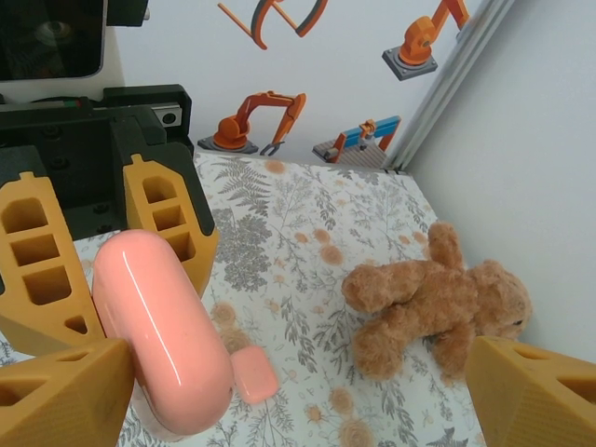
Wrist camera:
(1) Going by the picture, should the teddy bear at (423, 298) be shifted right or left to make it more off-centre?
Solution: Right
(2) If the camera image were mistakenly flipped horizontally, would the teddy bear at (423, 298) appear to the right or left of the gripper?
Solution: Left
